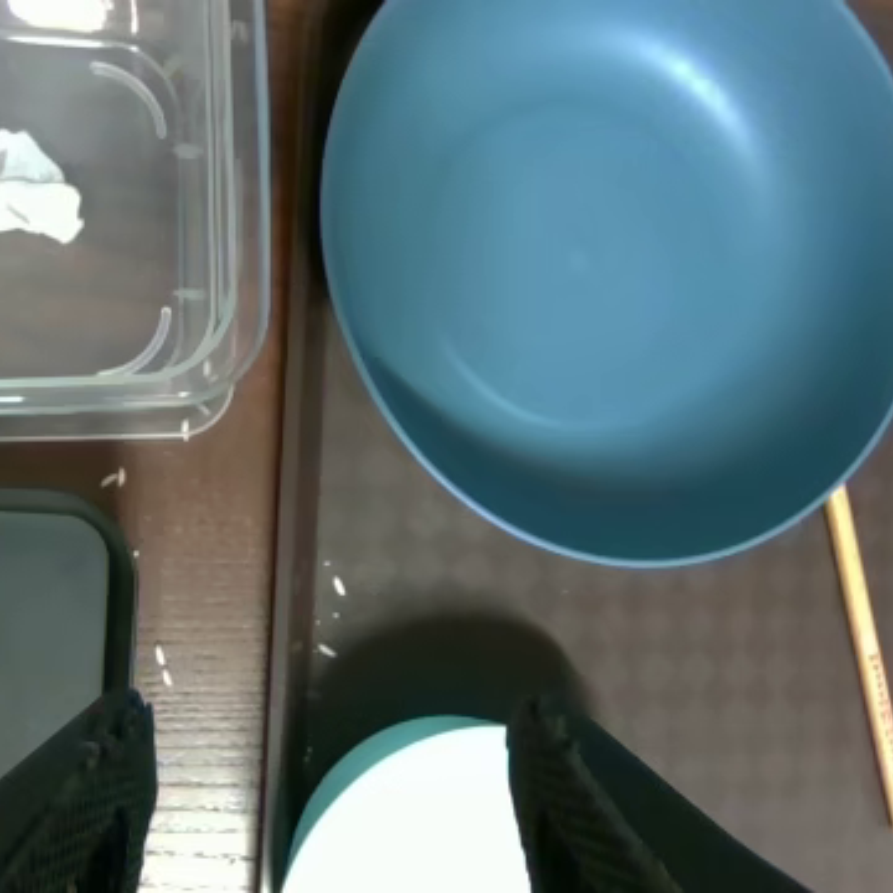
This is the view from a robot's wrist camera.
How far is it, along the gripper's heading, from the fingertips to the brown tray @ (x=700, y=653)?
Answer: Approx. 16.3 centimeters.
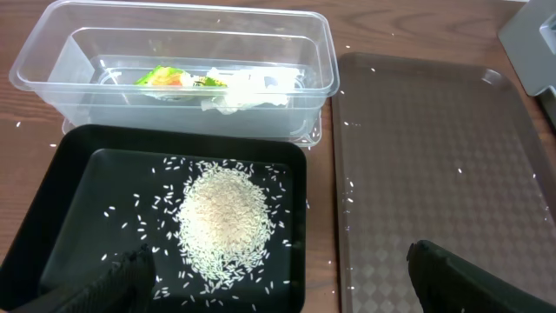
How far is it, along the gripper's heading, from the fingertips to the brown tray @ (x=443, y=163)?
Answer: Approx. 27.1 centimeters.
